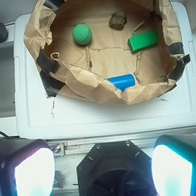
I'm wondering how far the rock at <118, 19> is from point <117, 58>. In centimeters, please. 9 centimeters
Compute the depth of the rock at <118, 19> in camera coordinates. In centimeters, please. 31 centimeters
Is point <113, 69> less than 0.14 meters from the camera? No
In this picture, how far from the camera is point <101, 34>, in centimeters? 31 centimeters
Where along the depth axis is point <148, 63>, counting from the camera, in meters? 0.30 meters
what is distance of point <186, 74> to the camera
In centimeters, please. 32 centimeters
